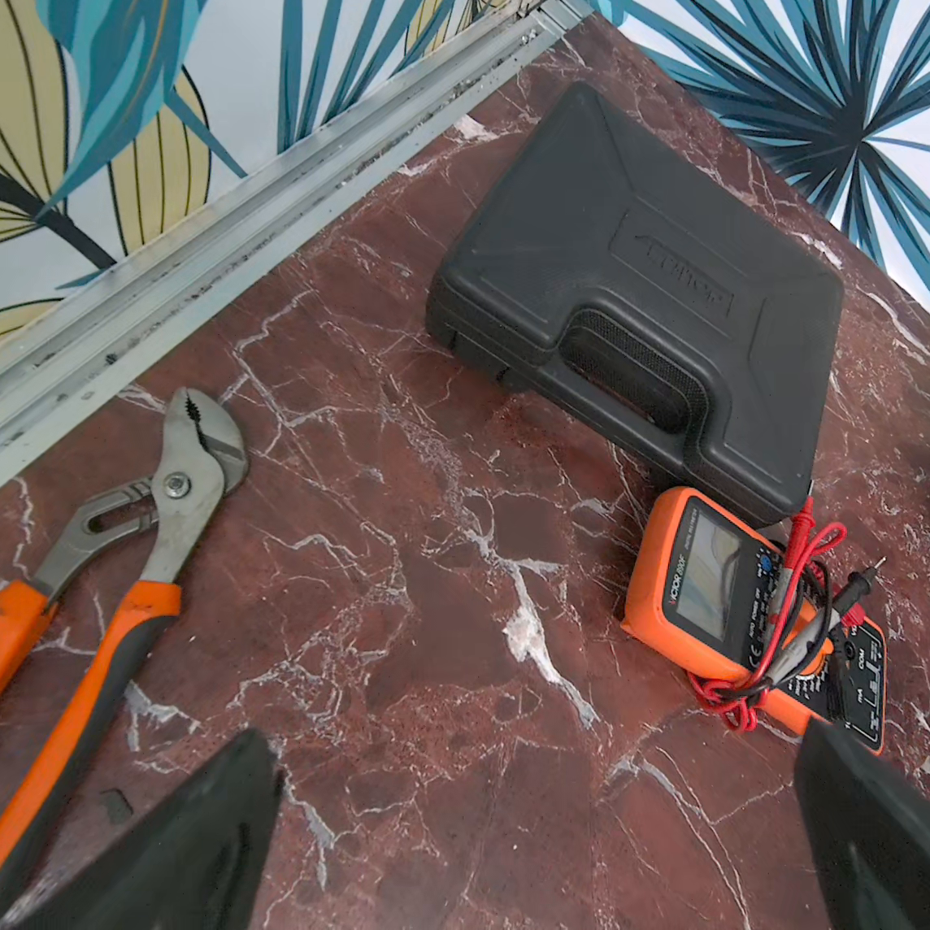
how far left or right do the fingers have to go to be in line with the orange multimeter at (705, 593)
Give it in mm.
The side-to-side move that centers the gripper on the orange multimeter at (705, 593) is 85 mm right.
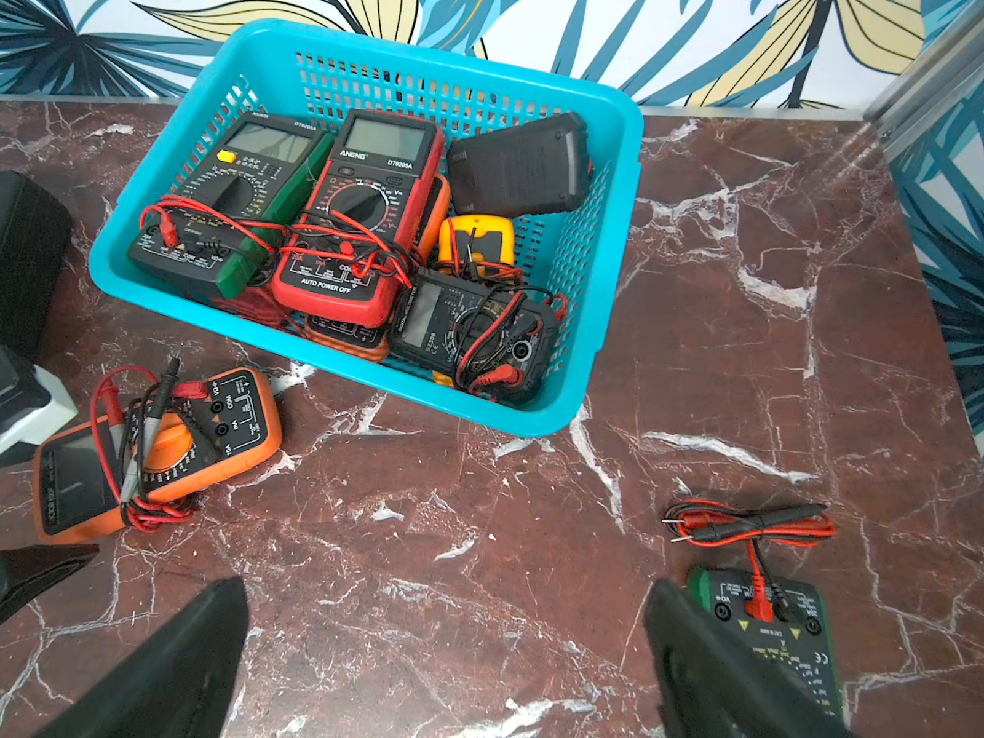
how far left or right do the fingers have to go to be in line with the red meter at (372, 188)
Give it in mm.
The side-to-side move that centers the gripper on the red meter at (372, 188) is 56 mm left.
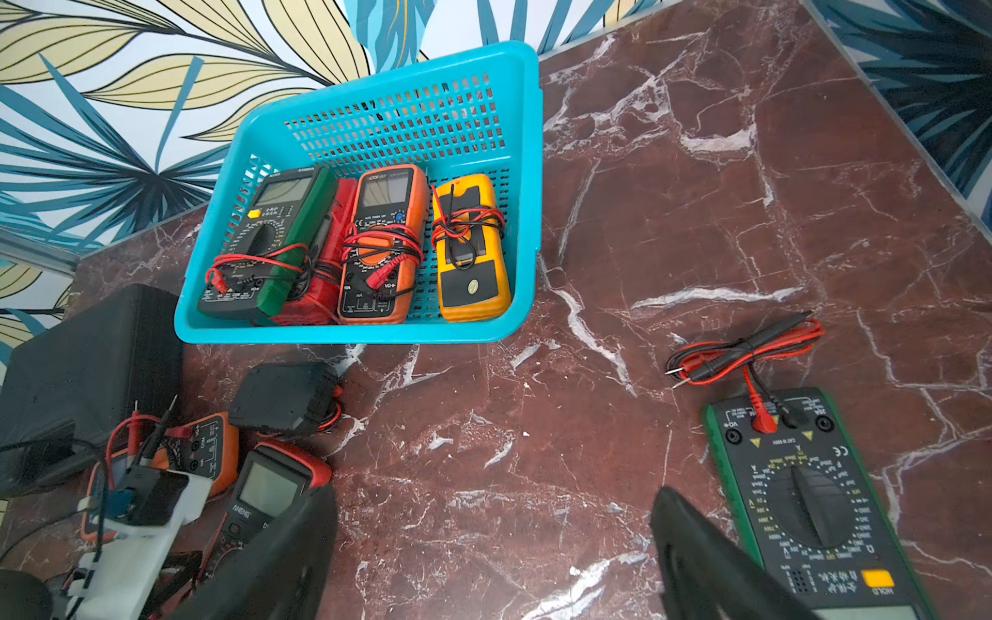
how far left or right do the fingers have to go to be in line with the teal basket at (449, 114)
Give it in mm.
The side-to-side move that centers the gripper on the teal basket at (449, 114) is 44 mm left.
